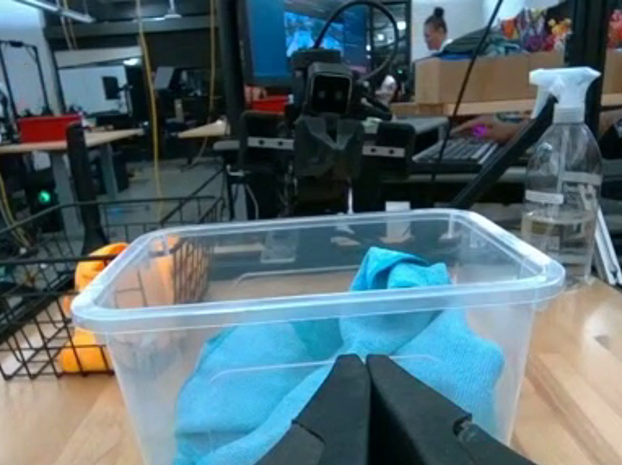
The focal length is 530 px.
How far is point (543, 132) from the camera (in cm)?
66.9
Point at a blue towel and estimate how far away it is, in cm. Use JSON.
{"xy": [230, 438], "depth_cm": 33.2}
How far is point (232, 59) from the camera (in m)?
1.031
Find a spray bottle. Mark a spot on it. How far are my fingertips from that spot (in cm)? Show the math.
Where the fingertips would meet: pixel (364, 390), depth ≈ 11.0 cm
Spray bottle: pixel (562, 184), depth ≈ 61.9 cm
Ahead = object depth - fingertip depth = 61.9 - 11.0 = 50.9 cm
Right of the fingertips ≈ 28.1 cm
Down from the fingertips ≈ -15.3 cm
Total distance = √(ahead² + right² + down²) = √(50.9² + 28.1² + (-15.3)²) = 60.1 cm
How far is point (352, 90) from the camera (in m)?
0.574
